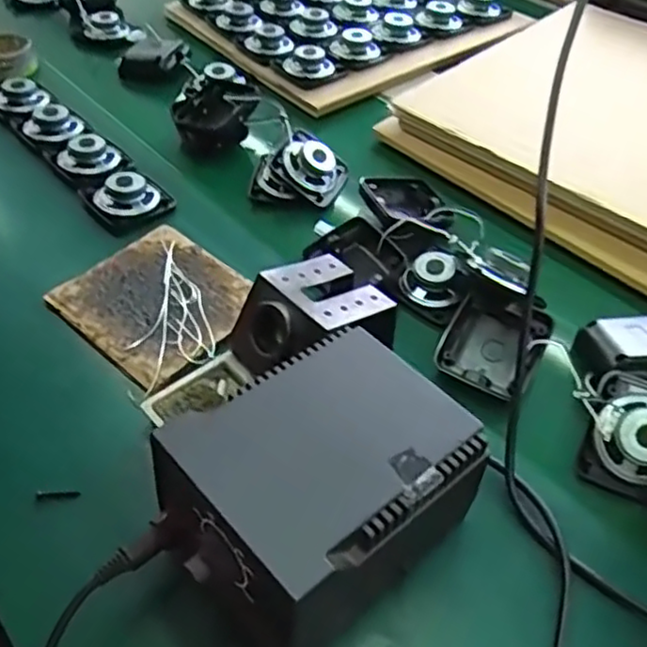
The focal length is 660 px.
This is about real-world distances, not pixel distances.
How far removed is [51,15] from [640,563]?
95.9cm

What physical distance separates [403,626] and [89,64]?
2.531 feet

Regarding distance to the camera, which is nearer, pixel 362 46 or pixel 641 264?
pixel 641 264

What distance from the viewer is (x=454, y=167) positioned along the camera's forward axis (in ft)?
2.116

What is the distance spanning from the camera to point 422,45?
794 millimetres

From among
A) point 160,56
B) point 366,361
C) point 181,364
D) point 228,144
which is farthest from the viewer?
point 160,56

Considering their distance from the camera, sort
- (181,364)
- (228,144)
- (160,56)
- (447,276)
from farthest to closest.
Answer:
1. (160,56)
2. (228,144)
3. (447,276)
4. (181,364)

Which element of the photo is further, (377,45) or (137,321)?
(377,45)

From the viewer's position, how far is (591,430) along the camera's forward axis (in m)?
0.429

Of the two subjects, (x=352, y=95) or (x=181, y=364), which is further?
(x=352, y=95)

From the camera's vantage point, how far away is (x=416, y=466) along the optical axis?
32.4 centimetres

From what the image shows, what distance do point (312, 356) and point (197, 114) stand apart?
15.75 inches

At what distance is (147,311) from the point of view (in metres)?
0.499

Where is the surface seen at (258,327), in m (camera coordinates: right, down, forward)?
(-0.041, 0.003, 0.419)

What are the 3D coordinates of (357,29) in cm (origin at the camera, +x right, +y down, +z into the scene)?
(4.0, -34.4, 77.6)

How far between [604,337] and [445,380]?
116mm

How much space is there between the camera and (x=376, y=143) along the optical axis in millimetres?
680

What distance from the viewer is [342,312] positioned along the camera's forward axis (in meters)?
0.416

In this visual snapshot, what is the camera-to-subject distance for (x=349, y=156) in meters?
0.654

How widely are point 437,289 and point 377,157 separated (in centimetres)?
19.9

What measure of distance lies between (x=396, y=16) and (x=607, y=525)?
0.645 metres

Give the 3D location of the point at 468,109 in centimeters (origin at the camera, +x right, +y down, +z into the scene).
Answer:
(14.6, -21.5, 66.6)

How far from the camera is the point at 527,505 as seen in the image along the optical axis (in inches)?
15.44
